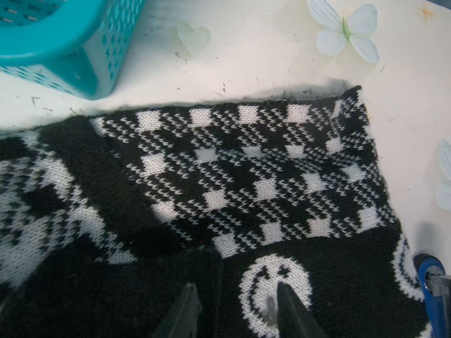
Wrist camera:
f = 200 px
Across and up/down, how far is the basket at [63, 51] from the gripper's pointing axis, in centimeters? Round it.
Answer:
The gripper should go 7 cm left and 9 cm up.
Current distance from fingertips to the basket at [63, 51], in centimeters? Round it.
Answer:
12 cm, roughly.
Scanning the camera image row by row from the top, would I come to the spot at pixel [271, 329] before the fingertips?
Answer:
No.
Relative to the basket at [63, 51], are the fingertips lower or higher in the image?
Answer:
The fingertips are lower in the image.
